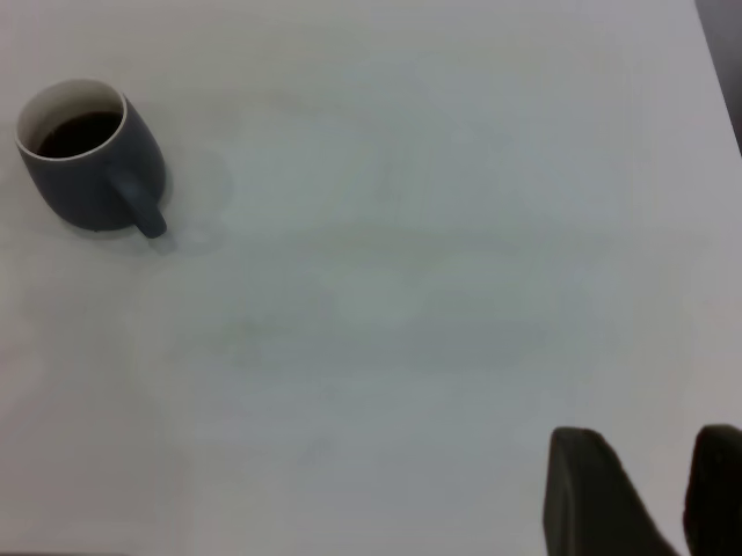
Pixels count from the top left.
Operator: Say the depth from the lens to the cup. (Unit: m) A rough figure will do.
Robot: 0.50 metres
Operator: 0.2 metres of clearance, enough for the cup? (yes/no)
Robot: yes
